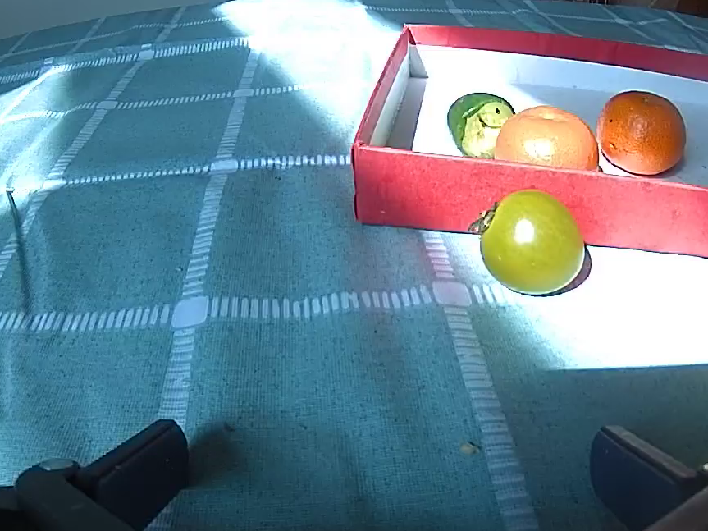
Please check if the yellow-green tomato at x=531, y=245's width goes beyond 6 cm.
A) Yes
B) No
B
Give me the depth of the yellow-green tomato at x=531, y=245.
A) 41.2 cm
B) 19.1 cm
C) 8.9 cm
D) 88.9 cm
B
